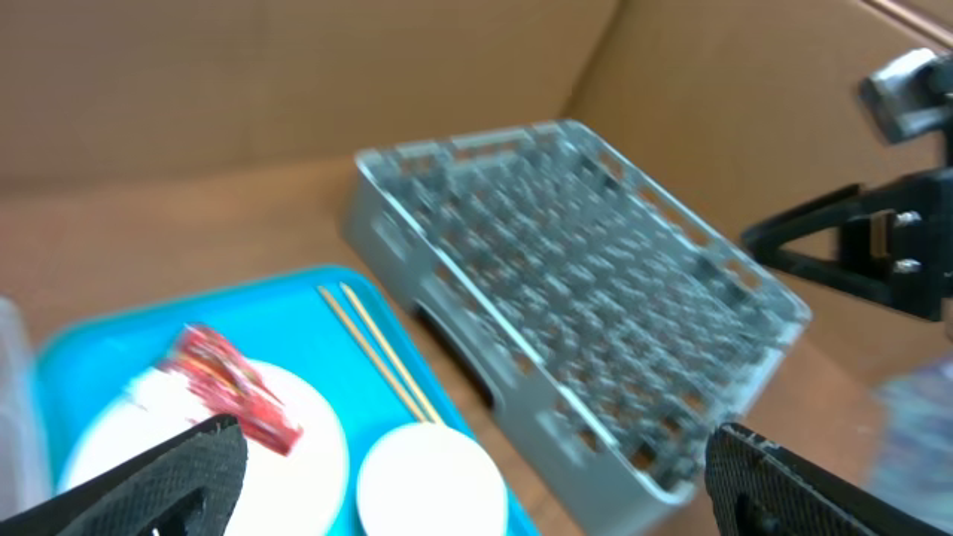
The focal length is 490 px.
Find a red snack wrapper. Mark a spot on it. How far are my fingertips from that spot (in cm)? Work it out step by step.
Where the fingertips would meet: at (473, 441), depth ≈ 9.5 cm
Red snack wrapper: at (227, 384), depth ≈ 40.1 cm
Forward = object depth - fingertip depth = 40.1 - 9.5 = 30.6 cm
Right of the fingertips ≈ -20.8 cm
Down from the fingertips ≈ 6.2 cm
Total distance = sqrt(forward^2 + right^2 + down^2) = sqrt(30.6^2 + (-20.8)^2 + 6.2^2) = 37.5 cm
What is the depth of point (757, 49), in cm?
78.2
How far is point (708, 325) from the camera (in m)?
0.72
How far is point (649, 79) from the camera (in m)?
0.92
